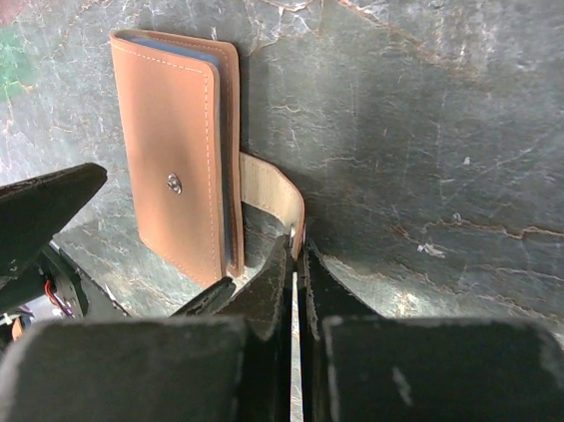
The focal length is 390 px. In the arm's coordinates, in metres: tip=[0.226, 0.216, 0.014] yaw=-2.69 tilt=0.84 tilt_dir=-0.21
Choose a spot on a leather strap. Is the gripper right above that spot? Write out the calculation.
Leather strap: at (268, 190)
Spot straight below the gripper: (303, 240)
Offset right in the image ≈ -0.016 m
Offset up in the image ≈ 0.018 m
Image right, in the arm's axes = (cos(yaw), sin(yaw)) = (cos(-2.69), sin(-2.69)) = (-0.900, -0.436)
Image up, in the arm's axes = (-sin(yaw), cos(yaw)) = (0.436, -0.900)
Move = offset right * image right + offset up * image up = -0.016 * (-0.900, -0.436) + 0.018 * (0.436, -0.900) = (0.022, -0.009) m
Goal = tip + move = (0.226, 0.216) + (0.022, -0.009) = (0.248, 0.207) m
Length of the move = sqrt(0.022^2 + (-0.009)^2) = 0.024 m
Lined up (within 0.02 m)? 0.024 >= 0.02, so no
